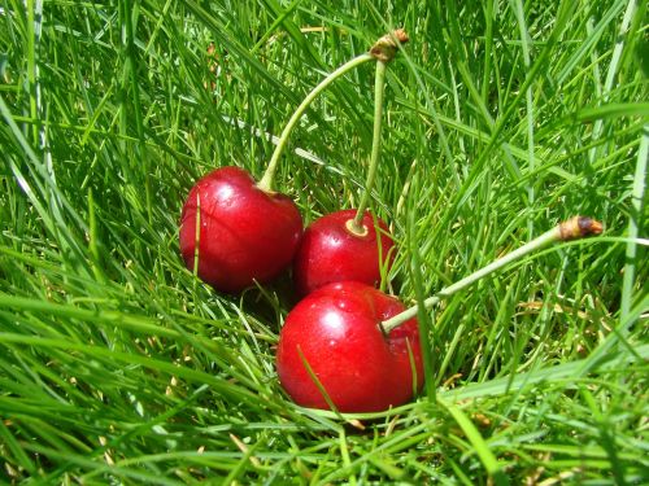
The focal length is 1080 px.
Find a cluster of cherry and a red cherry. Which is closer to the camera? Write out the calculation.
Cluster of cherry: at (329, 271), depth ≈ 20.2 cm
Red cherry: at (348, 350), depth ≈ 17.9 cm
Depths: 17.9 < 20.2
Closer: red cherry
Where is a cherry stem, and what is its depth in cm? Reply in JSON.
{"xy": [539, 243], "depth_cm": 16.3}
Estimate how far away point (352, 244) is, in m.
0.202
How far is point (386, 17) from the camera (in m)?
0.245
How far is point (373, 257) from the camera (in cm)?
20.4
